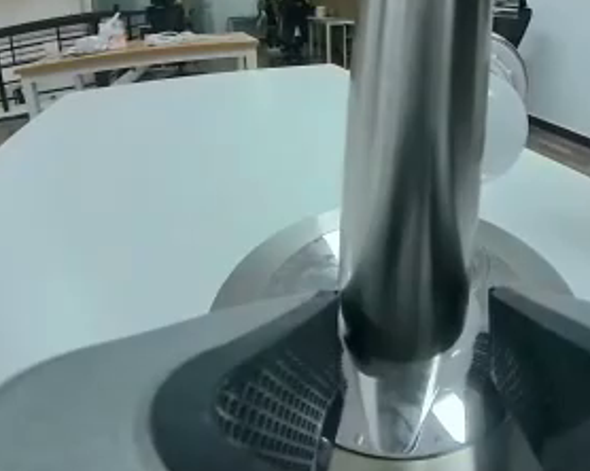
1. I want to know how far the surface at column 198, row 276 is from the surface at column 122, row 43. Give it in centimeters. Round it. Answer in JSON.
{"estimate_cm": 173}
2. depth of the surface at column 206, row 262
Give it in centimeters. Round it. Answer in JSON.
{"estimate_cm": 23}
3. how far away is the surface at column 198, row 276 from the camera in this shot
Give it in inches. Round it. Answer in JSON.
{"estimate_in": 9}
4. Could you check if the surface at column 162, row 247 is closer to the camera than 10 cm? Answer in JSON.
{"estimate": false}
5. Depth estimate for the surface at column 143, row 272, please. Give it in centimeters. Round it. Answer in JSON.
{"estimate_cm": 23}
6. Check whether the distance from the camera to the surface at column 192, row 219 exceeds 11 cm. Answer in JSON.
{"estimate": true}
